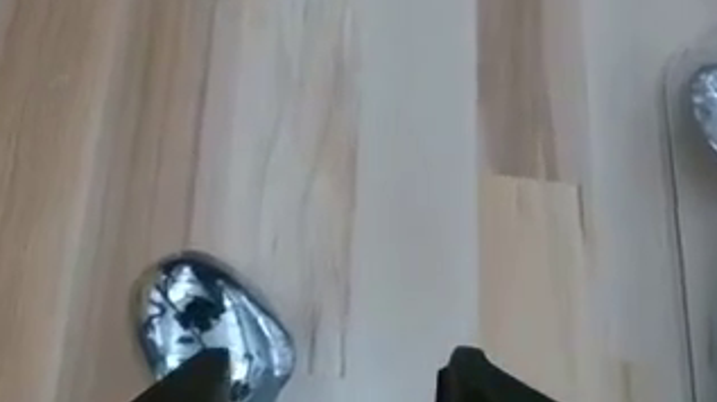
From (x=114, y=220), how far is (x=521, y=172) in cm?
14.3

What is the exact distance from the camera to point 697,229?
0.28 meters

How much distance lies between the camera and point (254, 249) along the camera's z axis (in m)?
0.24

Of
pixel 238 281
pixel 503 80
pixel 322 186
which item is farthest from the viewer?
pixel 503 80

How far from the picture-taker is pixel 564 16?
30.4 centimetres

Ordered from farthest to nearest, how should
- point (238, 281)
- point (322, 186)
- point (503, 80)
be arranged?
point (503, 80)
point (322, 186)
point (238, 281)

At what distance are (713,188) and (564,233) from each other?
0.06 meters

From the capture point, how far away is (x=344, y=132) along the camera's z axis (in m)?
0.26

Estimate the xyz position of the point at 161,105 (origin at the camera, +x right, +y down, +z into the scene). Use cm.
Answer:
(-6.7, -3.3, 24.6)

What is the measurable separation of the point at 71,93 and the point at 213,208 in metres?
0.06

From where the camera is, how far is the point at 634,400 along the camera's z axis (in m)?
0.25

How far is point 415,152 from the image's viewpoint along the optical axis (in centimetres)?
26.4

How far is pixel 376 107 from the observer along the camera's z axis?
26.7 cm

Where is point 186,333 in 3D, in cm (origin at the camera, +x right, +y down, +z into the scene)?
(-5.1, 3.9, 21.0)

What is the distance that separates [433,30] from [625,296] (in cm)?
11.8

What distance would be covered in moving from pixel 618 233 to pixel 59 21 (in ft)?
0.69

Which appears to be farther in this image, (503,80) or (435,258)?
(503,80)

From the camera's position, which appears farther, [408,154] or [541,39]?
[541,39]

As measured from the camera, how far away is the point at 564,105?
0.945ft

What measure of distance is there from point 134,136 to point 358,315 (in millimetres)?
94

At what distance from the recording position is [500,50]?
0.951 feet

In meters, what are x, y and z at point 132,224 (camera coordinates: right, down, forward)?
(-0.072, 0.007, 0.228)

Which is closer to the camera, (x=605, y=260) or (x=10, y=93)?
(x=10, y=93)
